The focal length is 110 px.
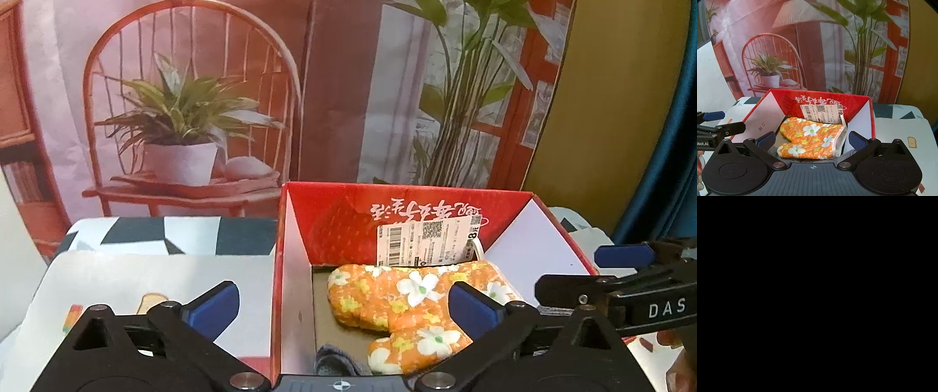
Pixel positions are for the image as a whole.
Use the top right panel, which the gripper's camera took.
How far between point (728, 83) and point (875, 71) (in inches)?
41.61

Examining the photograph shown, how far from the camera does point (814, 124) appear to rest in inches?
13.64

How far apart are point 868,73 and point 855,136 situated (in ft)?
1.434

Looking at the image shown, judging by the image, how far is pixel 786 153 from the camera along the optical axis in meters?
0.259

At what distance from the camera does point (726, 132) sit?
0.132 meters

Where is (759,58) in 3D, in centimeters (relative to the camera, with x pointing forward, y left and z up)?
(54.6, 30.0, 26.3)

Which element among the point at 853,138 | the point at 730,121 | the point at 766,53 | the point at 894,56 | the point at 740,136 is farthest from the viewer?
the point at 766,53

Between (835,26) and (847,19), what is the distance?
0.061 meters

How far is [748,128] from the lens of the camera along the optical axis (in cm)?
26.4

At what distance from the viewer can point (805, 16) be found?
0.356 meters

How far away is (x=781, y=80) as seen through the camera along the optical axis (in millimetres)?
618

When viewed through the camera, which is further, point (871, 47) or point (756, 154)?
point (871, 47)

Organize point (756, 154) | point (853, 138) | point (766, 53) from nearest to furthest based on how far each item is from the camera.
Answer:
point (756, 154)
point (853, 138)
point (766, 53)

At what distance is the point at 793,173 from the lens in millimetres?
50

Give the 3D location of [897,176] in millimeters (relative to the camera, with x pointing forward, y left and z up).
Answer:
(37, -44, -37)

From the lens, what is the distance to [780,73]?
587mm

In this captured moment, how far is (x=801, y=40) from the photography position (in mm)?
437

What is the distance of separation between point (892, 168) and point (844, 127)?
0.845 feet

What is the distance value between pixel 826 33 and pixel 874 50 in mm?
214

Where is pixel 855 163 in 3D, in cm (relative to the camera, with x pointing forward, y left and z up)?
(5.7, -2.6, -3.5)

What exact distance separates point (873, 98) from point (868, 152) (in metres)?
0.533

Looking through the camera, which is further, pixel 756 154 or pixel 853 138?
pixel 853 138

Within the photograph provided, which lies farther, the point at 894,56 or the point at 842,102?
the point at 894,56
